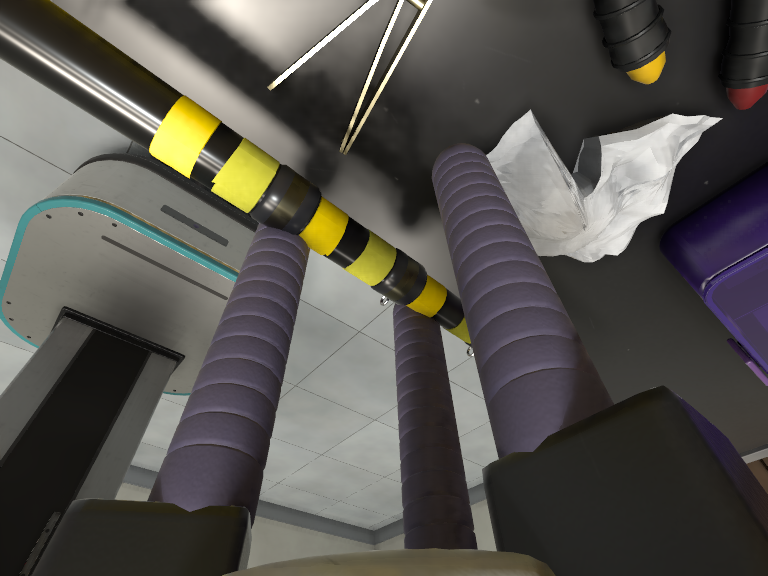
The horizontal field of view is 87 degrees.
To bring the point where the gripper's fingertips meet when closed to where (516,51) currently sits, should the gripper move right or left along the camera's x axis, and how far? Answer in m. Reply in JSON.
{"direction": "right", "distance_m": 0.040}

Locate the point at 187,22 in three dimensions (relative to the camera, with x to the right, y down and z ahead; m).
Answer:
(-0.058, -0.078, 0.118)

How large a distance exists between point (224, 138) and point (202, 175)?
1.1 centimetres

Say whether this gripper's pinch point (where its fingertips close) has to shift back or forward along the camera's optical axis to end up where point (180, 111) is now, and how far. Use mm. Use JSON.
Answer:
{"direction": "back", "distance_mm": 43}

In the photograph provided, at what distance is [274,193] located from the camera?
107mm

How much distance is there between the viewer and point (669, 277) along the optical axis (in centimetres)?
18.8

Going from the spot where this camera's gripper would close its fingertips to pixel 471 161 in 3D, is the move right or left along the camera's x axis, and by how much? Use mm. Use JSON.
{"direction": "right", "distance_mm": 22}

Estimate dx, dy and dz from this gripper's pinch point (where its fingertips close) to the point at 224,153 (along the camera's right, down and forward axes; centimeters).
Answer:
(-4.1, -1.4, -3.8)

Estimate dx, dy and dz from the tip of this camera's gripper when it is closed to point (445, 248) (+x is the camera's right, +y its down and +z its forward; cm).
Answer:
(2.6, 0.3, 3.5)

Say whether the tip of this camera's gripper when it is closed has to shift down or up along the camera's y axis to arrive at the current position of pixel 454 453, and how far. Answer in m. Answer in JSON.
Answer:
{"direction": "down", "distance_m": 0.063}

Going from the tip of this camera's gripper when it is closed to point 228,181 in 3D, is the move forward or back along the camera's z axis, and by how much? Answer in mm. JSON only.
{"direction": "back", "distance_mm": 36}

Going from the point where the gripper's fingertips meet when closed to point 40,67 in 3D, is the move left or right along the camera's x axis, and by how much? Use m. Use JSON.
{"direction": "left", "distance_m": 0.074}

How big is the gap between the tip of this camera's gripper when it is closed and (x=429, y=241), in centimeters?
3.7

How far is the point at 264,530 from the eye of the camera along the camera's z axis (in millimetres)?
2114

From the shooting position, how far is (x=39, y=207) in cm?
70.4

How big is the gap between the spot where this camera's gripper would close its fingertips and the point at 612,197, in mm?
81

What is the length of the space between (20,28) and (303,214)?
0.068 meters

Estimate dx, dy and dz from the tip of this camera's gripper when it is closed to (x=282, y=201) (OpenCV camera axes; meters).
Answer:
(-0.028, -0.004, -0.031)

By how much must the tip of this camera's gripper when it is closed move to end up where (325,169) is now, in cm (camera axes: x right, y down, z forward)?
(-2.2, -2.4, 1.0)
